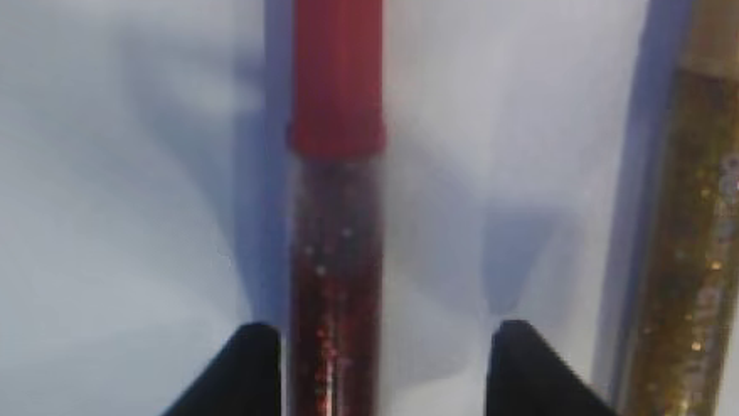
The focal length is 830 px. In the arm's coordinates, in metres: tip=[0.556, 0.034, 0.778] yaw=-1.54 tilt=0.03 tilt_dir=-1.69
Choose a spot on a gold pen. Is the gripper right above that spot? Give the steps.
Gold pen: at (733, 63)
Going straight down, the gripper lands at: (384, 365)
Offset right in the image ≈ 0.045 m
Offset up in the image ≈ 0.046 m
Image right, in the arm's axes = (cos(yaw), sin(yaw)) = (cos(-1.54), sin(-1.54)) = (0.031, -1.000)
Image up, in the arm's axes = (-sin(yaw), cos(yaw)) = (1.000, 0.031)
Move = offset right × image right + offset up × image up = 0.045 × (0.031, -1.000) + 0.046 × (1.000, 0.031) = (0.047, -0.044) m
Goal = tip + move = (0.556, 0.034) + (0.047, -0.044) = (0.603, -0.010) m
Distance to move = √(0.047² + (-0.044)²) = 0.064 m
Lined up (within 0.02 m)? 0.064 ≥ 0.02, so no
